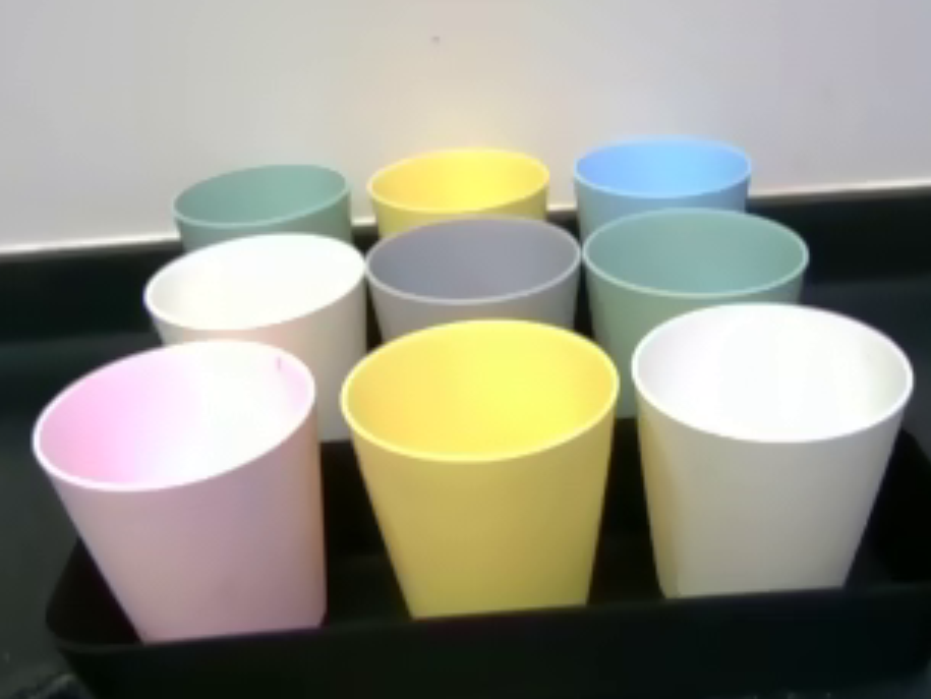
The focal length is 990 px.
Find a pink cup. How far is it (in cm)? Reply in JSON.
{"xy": [184, 486], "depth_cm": 23.7}
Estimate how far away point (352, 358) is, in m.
0.35
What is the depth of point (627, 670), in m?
0.27
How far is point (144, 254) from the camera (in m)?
0.47
